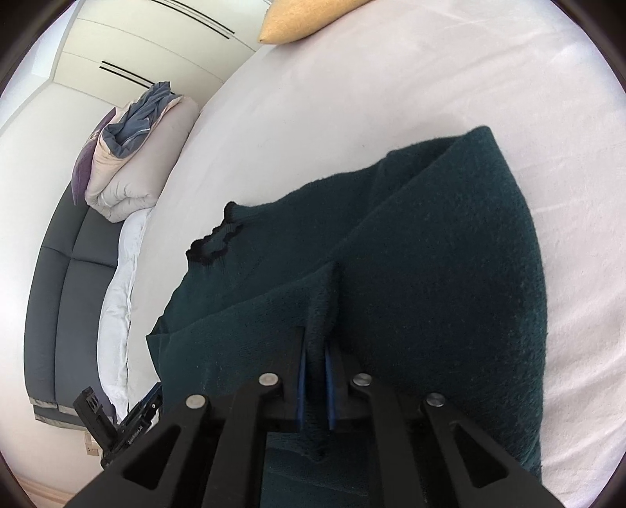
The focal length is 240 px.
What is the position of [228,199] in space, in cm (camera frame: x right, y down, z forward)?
(-10.2, -8.7, 26.7)

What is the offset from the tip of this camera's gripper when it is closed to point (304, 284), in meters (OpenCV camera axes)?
(-0.006, -0.030, 0.007)

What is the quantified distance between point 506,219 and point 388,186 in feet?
0.217

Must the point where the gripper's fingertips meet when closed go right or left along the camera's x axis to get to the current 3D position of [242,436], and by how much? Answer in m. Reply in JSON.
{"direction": "left", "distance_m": 0.020}

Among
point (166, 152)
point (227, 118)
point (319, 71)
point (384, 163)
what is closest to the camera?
point (384, 163)

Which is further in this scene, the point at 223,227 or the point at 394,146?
the point at 223,227

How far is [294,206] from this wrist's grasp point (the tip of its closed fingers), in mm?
98

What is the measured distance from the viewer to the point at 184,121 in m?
0.877

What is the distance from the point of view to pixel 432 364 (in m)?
0.089

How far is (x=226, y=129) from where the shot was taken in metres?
0.397

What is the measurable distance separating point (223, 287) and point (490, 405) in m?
0.218

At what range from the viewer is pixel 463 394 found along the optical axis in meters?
0.077

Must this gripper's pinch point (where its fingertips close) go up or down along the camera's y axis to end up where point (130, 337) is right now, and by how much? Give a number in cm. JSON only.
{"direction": "down", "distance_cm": 19.3}

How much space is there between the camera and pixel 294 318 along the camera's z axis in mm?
134

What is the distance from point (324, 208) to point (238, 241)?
9.8 cm

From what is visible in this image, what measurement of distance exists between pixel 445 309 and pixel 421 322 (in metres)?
0.012

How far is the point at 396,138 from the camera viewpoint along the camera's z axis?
0.415 feet

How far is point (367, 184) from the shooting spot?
0.135 m

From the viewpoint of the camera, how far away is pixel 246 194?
0.776 feet

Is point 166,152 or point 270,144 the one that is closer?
point 270,144

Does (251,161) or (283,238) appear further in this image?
(251,161)

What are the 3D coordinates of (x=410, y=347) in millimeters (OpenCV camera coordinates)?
(42, 33, 96)

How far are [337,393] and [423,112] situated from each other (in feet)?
0.524

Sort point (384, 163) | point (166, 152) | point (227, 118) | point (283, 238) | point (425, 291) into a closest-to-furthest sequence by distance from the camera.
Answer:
point (425, 291)
point (384, 163)
point (283, 238)
point (227, 118)
point (166, 152)

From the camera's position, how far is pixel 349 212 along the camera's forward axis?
0.142 meters

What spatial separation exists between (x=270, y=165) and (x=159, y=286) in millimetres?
353

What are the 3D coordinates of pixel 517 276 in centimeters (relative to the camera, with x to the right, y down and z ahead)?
(8.0, 0.1, 7.0)
